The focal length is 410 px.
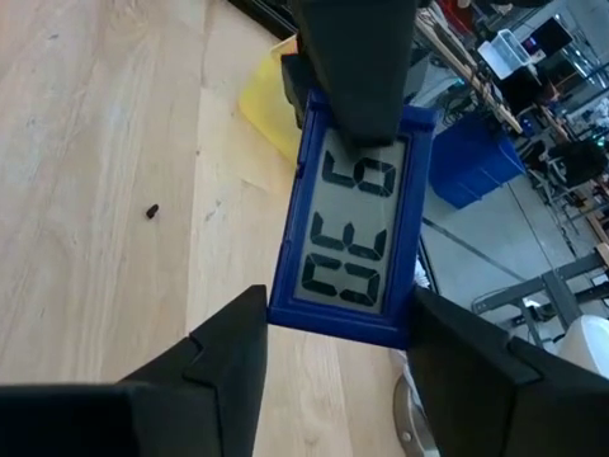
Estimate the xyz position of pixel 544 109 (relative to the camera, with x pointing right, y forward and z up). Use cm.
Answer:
(293.7, 505.8, 145.0)

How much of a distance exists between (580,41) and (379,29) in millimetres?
6075

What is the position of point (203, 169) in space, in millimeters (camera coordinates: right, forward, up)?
(-86, 345, 50)

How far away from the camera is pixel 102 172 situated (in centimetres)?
27.4

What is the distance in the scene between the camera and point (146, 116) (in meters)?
0.329

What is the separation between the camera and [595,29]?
15.595ft

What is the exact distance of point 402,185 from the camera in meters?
0.102

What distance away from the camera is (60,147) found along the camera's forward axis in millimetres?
260

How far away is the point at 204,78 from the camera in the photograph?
1.351ft

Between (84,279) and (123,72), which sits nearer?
(84,279)

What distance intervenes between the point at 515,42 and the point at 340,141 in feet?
10.072

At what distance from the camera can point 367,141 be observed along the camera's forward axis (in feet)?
0.317

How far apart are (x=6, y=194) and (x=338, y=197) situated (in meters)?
0.214

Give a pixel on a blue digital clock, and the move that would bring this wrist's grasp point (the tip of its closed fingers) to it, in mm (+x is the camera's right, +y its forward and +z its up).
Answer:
[354, 229], offset (4, -10, 19)

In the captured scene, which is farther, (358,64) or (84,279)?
(84,279)

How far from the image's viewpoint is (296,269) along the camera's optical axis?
99mm

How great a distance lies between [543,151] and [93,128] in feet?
19.005

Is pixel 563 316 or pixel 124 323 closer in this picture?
pixel 124 323
